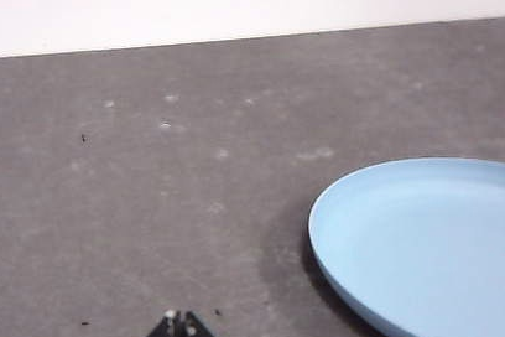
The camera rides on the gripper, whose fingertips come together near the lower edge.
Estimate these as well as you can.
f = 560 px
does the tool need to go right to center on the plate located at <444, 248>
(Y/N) Y
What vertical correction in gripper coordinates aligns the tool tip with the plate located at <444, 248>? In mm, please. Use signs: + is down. 68
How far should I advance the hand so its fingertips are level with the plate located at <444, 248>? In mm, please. 204
